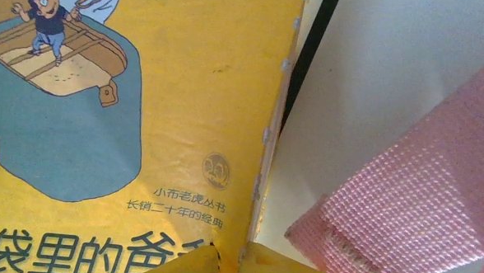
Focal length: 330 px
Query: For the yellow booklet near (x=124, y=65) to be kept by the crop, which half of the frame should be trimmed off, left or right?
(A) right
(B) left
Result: A
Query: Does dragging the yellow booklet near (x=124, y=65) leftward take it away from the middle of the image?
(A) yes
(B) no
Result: A
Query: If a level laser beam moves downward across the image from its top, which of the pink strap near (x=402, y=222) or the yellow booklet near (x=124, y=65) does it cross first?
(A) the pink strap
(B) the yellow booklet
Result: B
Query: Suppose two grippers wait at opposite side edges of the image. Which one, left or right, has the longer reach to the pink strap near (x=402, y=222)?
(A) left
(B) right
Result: A
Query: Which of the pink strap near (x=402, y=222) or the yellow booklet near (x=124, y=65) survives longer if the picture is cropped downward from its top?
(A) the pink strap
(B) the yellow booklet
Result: A
